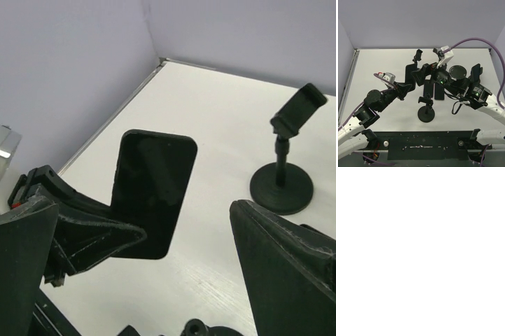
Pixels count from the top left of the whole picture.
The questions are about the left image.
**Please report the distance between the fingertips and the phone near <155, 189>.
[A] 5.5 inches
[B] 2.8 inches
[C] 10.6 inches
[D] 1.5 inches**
A

